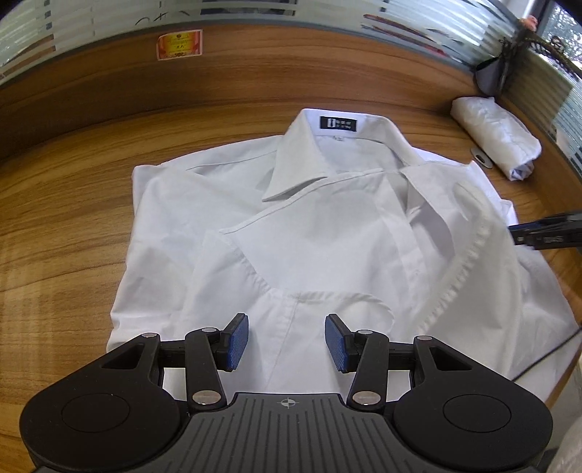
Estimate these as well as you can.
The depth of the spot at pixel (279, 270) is 19.5 cm.
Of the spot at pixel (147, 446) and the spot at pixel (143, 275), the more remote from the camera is the spot at pixel (143, 275).
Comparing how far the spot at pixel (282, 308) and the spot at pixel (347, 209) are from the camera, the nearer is the spot at pixel (282, 308).
